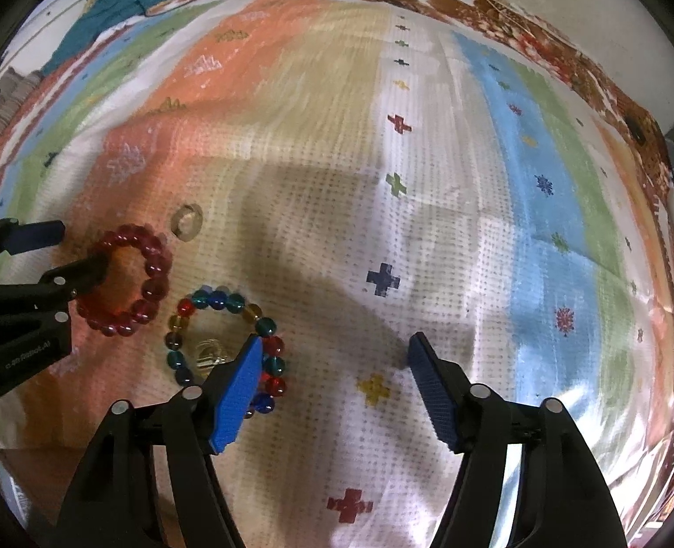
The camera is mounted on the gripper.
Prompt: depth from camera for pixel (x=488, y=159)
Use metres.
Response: 0.167 metres

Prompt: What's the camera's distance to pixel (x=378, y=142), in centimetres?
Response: 15.6 centimetres

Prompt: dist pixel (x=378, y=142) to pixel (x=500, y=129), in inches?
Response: 5.2 inches

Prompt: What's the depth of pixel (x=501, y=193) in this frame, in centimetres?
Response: 15.8 centimetres

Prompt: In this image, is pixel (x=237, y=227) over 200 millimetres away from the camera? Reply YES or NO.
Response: NO

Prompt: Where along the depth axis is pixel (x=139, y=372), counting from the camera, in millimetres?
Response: 104 millimetres

